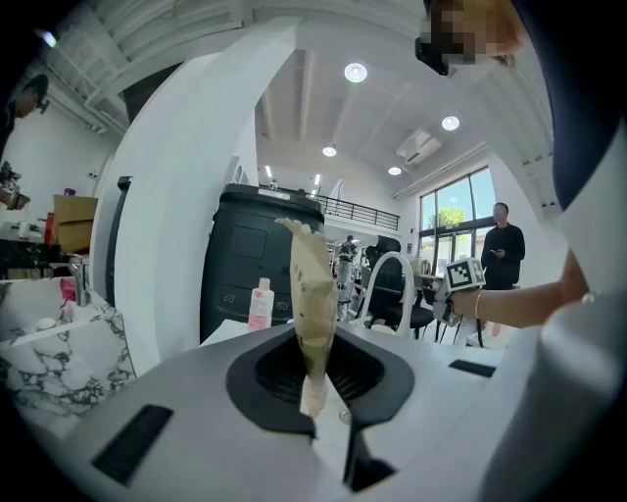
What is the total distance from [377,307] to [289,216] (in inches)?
42.47

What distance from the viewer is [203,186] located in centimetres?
40.8

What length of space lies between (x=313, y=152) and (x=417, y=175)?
14.174 feet

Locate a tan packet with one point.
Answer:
(312,279)

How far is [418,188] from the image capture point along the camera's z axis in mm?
5210

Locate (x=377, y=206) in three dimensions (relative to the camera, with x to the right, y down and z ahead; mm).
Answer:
(2980, -2085, 6397)

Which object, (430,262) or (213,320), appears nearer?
(213,320)

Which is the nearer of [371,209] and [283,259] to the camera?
[283,259]

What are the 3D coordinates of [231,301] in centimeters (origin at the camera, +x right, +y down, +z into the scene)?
(-34.3, 21.2, 55.9)

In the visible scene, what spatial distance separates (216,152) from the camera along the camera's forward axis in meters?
0.415

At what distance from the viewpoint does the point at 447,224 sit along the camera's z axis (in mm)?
4251

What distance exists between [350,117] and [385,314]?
589.9cm

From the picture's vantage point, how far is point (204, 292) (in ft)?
1.784

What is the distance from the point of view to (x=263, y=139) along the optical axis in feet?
16.875

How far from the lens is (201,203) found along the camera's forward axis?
421mm

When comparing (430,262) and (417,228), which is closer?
(430,262)

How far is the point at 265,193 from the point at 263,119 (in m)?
6.393

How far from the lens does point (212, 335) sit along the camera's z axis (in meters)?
0.353
